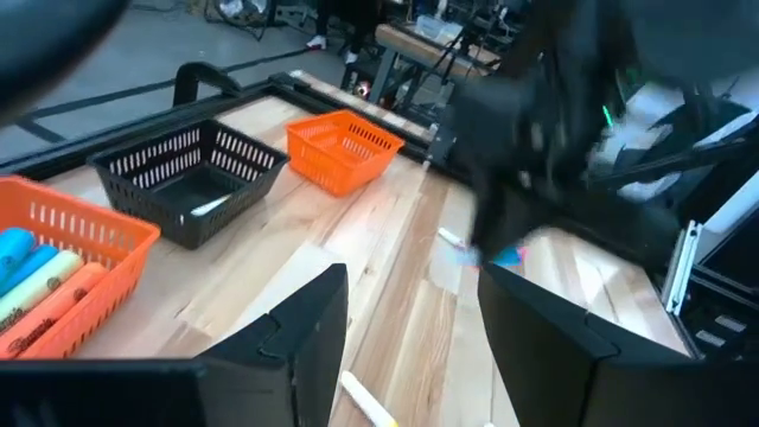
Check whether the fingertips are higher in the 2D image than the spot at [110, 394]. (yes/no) Yes
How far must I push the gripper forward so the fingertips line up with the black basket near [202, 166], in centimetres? 33.8 cm
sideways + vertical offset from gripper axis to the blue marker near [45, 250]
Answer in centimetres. Left: 24.8 cm / down: 5.8 cm
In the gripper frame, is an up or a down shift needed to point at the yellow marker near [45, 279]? Down
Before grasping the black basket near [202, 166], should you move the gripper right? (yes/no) No
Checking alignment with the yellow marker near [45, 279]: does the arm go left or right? Left
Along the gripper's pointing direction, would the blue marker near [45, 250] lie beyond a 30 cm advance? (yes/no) No
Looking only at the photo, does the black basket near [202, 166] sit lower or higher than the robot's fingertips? Higher
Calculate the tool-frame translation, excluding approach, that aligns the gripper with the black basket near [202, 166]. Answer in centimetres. Left: 21.9 cm / down: 4.1 cm
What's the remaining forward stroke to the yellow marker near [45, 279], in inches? 4.9 in
